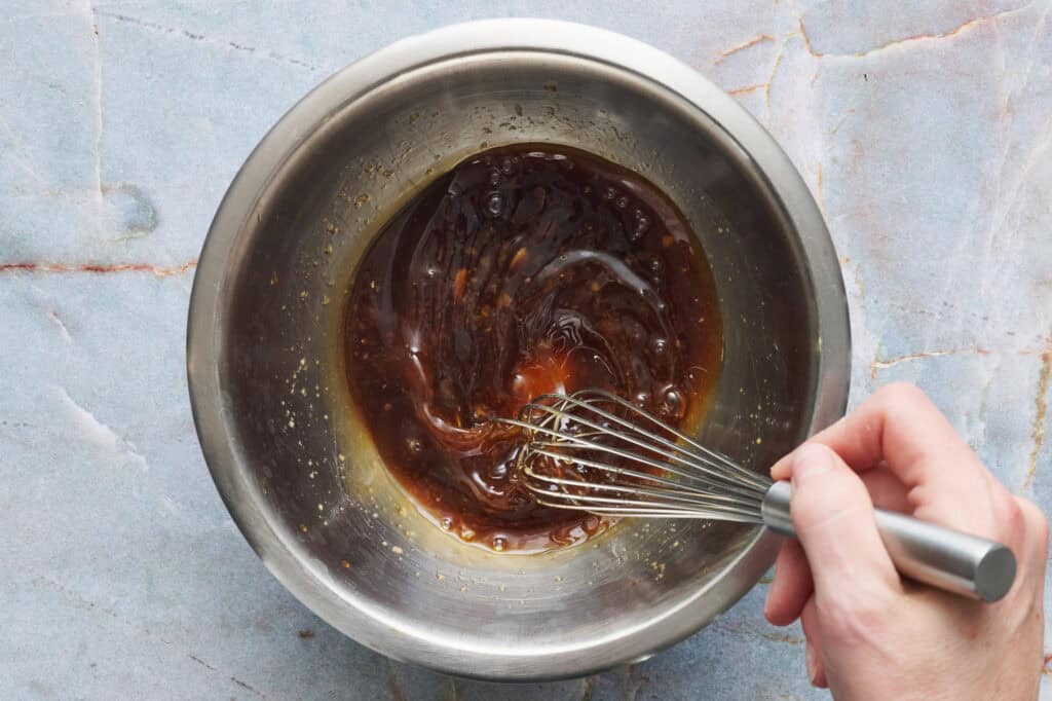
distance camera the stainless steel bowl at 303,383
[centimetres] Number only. 47.3
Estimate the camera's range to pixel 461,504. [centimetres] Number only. 48.8
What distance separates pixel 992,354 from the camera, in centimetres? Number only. 51.4
